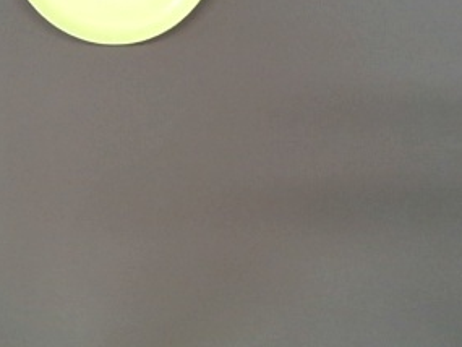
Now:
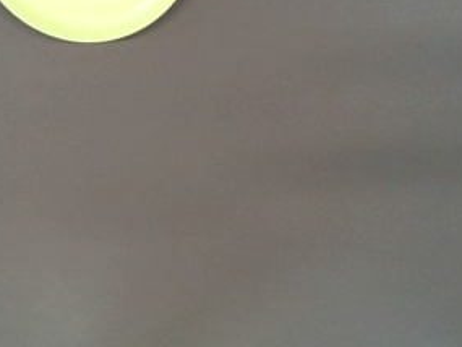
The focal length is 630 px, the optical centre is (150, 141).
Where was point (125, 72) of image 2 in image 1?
[143, 75]
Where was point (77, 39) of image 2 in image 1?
[99, 41]
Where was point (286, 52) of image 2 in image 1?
[294, 61]
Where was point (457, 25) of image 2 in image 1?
[455, 40]
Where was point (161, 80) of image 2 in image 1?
[176, 83]
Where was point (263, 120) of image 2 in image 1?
[271, 125]
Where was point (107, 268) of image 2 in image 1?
[117, 265]
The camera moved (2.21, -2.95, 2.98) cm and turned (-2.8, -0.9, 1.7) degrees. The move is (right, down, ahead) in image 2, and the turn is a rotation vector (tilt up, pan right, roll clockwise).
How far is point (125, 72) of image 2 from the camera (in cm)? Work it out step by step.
In image 1: (143, 75)
Lens distortion: small
Without the rotation = (143, 75) rotated by (2.8, 0.9, -1.7) degrees = (150, 44)
Disparity in y = 44 - 72 = -28 px
Pixels from centre = 44 - 141 = -97 px
Depth = (focal length · move down - pixels from centre · move ahead) / disparity = (630 · (-2.95) - (-97) · 2.98) / (-28) = (-1858.5 - (-289.06)) / (-28) = -1569.44 / (-28) = 56.1 cm
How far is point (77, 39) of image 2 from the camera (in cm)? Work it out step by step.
In image 1: (99, 41)
Lens distortion: small
Without the rotation = (99, 41) rotated by (2.8, 0.9, -1.7) degrees = (105, 11)
Disparity in x = 105 - 77 = 28 px
Pixels from centre = 105 - 150 = -45 px
Depth = (focal length · move right - pixels from centre · move ahead) / disparity = (630 · 2.21 - (-45) · 2.98) / 28 = (1392.3 - (-134.1)) / 28 = 1526.4 / 28 = 54.5 cm
